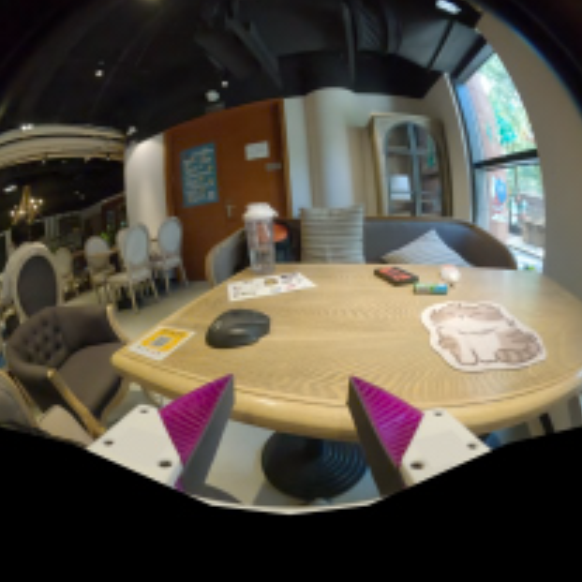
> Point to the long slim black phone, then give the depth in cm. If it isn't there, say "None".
None
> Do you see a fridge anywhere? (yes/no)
no
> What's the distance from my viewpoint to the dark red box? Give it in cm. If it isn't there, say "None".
61.4
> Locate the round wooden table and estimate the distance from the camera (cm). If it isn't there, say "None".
(341, 338), 37.7 cm
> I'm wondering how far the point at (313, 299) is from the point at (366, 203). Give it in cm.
262.6
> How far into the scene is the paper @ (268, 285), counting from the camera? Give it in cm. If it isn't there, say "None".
65.5
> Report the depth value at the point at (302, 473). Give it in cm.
69.1
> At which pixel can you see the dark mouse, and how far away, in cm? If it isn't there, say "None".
(240, 330), 38.1 cm
